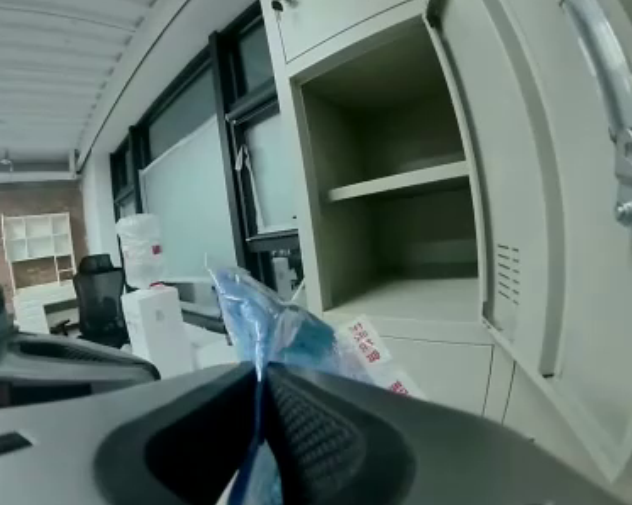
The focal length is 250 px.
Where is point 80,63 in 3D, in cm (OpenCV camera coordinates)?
(-204.0, -173.2, 134.9)

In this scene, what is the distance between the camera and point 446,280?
0.550 meters

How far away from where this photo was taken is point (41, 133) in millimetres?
1935

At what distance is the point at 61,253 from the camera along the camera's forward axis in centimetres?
278.2

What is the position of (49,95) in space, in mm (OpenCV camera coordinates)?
(-2665, -1641, 1483)

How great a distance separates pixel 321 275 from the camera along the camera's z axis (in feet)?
1.462

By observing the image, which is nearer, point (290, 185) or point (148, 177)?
point (290, 185)

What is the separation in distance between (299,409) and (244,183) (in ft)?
5.149

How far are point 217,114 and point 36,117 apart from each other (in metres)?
2.609

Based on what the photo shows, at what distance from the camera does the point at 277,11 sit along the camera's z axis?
38.5 centimetres

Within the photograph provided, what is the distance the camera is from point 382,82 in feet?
1.617

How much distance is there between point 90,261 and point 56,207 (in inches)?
91.96

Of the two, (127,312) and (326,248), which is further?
(127,312)

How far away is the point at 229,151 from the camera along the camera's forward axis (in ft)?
4.786

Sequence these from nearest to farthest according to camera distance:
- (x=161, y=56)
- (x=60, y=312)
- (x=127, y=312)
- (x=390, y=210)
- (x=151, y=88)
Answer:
(x=390, y=210)
(x=127, y=312)
(x=161, y=56)
(x=151, y=88)
(x=60, y=312)

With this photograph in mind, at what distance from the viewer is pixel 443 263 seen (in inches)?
28.25

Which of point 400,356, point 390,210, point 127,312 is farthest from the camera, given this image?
point 127,312

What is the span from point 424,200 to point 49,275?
4.738 m

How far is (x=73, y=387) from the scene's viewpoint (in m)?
0.081

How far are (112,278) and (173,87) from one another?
6.091ft

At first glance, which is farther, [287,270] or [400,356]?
[287,270]

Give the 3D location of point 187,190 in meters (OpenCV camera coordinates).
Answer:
(-1.051, -0.514, 1.899)

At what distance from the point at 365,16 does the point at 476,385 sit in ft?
1.847
